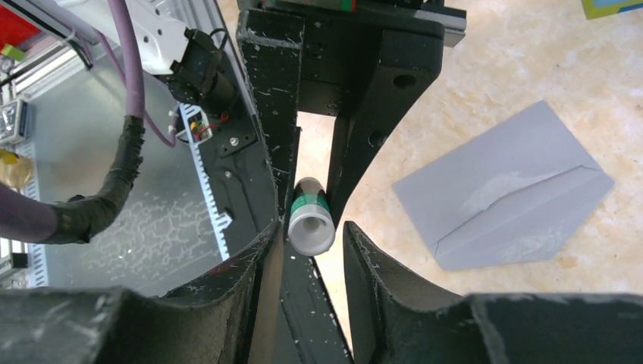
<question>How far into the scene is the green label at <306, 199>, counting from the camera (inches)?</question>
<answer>6.0</answer>
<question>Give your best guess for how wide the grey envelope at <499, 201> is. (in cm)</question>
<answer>22.0</answer>
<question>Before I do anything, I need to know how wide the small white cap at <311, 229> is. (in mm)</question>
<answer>19</answer>
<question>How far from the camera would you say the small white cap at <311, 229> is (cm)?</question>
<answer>13.7</answer>
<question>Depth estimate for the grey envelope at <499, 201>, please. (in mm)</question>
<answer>405</answer>
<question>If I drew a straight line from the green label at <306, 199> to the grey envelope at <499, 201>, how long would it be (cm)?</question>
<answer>34.0</answer>
